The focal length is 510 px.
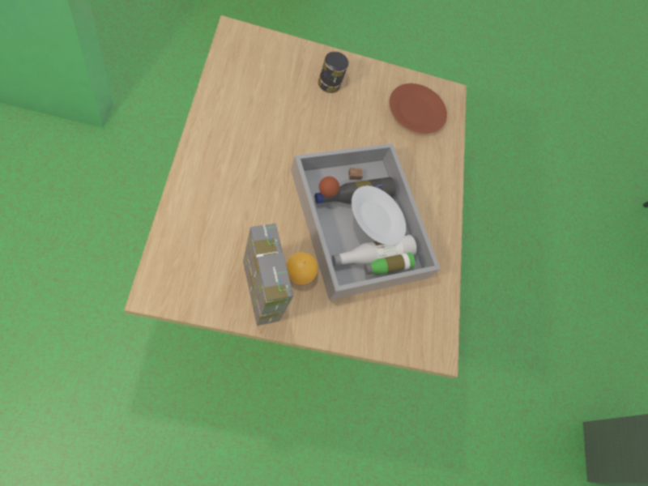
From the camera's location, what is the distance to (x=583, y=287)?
2423 mm

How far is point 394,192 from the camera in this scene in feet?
4.788

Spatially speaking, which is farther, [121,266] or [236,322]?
[121,266]

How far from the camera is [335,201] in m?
1.428

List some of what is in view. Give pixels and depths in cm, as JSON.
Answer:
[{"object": "block", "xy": [355, 173], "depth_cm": 148.4}, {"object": "plate", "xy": [378, 215], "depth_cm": 140.7}, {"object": "bottle", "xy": [375, 252], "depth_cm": 135.4}, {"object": "can", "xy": [333, 71], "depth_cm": 152.5}]

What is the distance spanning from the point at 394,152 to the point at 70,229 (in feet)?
4.317

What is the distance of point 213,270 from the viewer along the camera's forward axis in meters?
1.299

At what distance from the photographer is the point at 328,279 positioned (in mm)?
1311

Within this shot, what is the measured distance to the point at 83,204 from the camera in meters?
2.044

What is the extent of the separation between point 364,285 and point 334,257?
11.3 cm

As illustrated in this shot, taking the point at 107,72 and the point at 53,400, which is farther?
the point at 107,72

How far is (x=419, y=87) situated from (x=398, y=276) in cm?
71.2

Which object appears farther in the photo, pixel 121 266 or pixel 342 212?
pixel 121 266

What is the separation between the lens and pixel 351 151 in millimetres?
1451

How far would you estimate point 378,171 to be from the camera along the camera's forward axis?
1.533m

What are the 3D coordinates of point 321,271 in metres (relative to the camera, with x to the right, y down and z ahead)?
(-0.008, 0.077, 1.359)

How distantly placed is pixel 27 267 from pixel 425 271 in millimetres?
1480

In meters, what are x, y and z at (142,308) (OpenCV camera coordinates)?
(-0.436, 0.156, 1.223)
